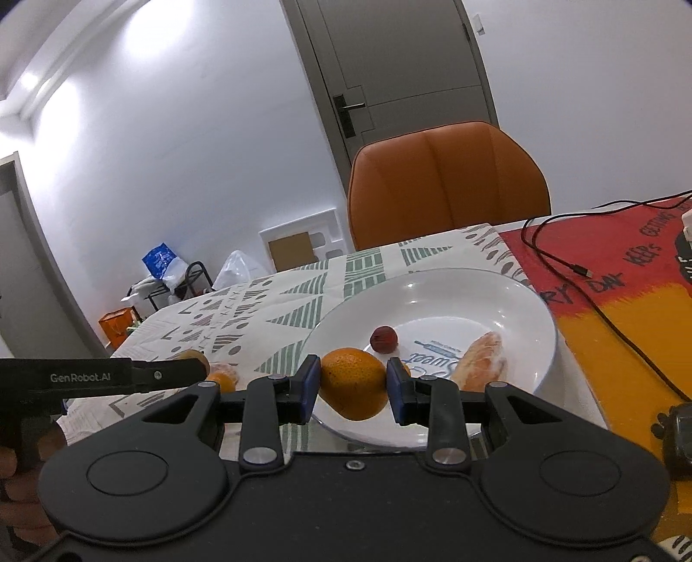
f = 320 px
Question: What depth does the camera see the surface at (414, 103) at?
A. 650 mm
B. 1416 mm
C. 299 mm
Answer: B

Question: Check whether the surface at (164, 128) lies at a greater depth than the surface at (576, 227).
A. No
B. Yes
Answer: B

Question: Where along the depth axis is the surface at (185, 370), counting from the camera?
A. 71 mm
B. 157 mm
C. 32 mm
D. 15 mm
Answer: B

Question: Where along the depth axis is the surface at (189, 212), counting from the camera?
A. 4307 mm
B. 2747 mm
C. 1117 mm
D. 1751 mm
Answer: D

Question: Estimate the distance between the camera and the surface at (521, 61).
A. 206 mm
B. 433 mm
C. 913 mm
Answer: C

